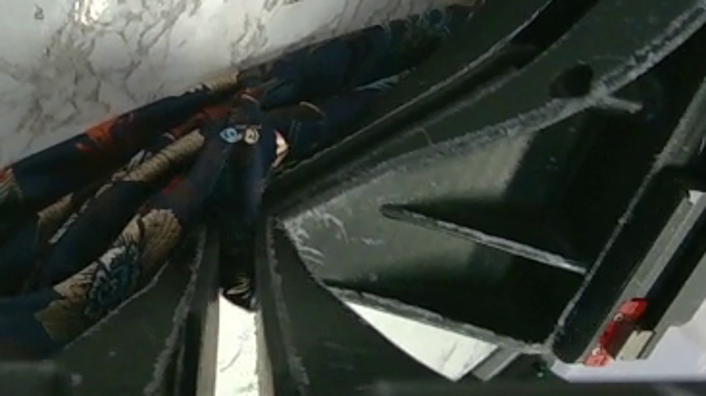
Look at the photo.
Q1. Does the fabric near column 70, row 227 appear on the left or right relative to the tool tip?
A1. Left

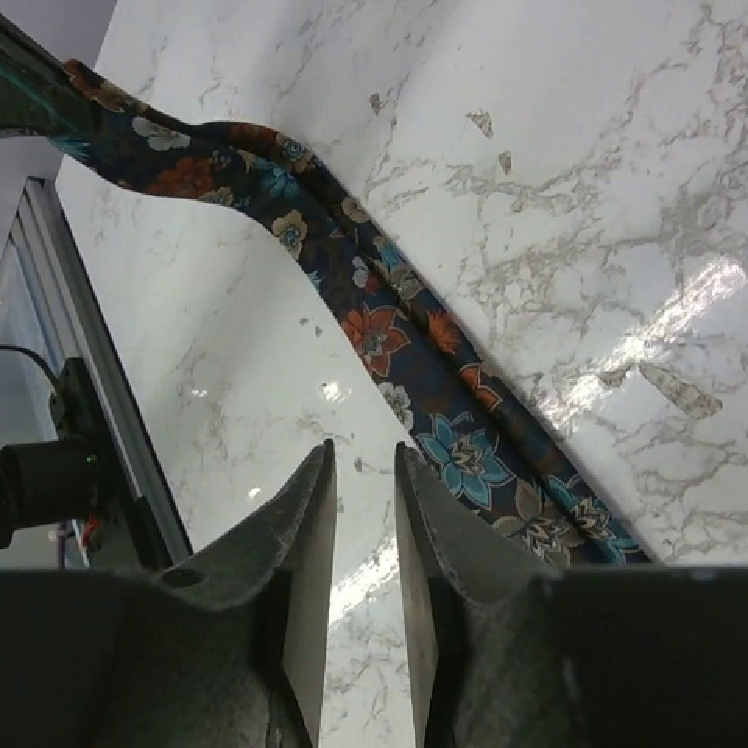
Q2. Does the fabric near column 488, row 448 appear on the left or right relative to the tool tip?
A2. Right

